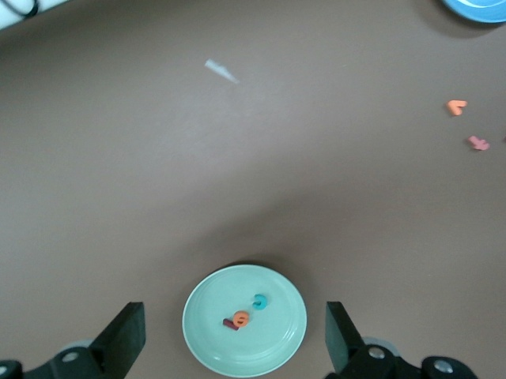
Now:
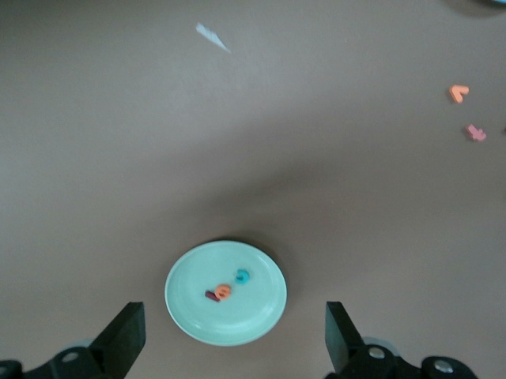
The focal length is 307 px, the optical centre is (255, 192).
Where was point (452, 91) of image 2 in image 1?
[450, 106]
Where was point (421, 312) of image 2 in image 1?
[447, 330]
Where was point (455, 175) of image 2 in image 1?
[463, 186]
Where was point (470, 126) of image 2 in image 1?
[472, 137]
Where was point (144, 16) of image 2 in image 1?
[157, 56]
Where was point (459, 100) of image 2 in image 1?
[458, 114]
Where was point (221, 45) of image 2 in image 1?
[229, 77]
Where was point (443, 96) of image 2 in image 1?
[441, 111]
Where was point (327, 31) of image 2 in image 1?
[327, 59]
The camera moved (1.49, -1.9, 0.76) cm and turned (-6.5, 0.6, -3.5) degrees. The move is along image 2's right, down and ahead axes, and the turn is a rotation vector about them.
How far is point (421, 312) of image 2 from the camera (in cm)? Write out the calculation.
Same point in image 1: (447, 330)
Lens distortion: small
With the camera's turn undone = (447, 330) rotated by (6.5, -0.6, 3.5) degrees = (427, 300)
Disparity in y = 300 - 312 = -12 px
Pixels from centre = 300 - 192 = 108 px
Depth = (focal length × move down - pixels from centre × move ahead) / disparity = (307 × (-1.9) - 108 × 0.76) / (-12) = (-583.3 - 82.08) / (-12) = -665.38 / (-12) = 55.4 cm
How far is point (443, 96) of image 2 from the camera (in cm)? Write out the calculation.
Same point in image 1: (441, 111)
Lens distortion: small
With the camera's turn undone = (441, 111) rotated by (6.5, -0.6, 3.5) degrees = (449, 85)
Disparity in y = 85 - 96 = -11 px
Pixels from centre = 85 - 192 = -107 px
Depth = (focal length × move down - pixels from centre × move ahead) / disparity = (307 × (-1.9) - (-107) × 0.76) / (-11) = (-583.3 - (-81.32)) / (-11) = -501.98 / (-11) = 45.6 cm
